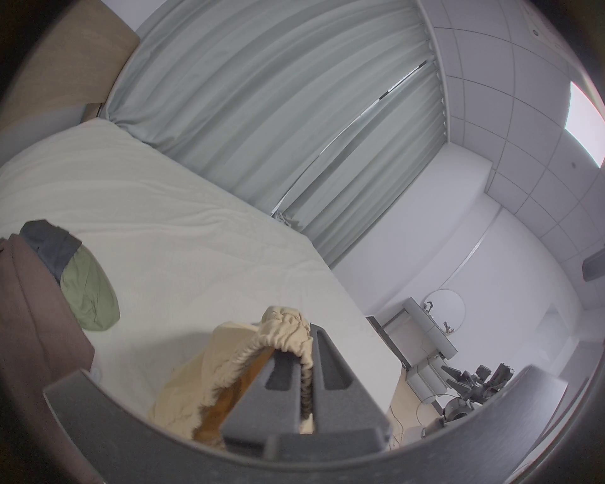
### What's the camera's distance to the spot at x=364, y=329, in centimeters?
Approximately 92.9 cm

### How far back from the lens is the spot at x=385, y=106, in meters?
Approximately 1.120 m

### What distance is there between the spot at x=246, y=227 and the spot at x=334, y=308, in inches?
Approximately 25.9 in

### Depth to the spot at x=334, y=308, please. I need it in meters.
Approximately 0.867 m

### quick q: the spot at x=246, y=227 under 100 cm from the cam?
Yep

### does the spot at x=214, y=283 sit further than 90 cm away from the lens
Nope

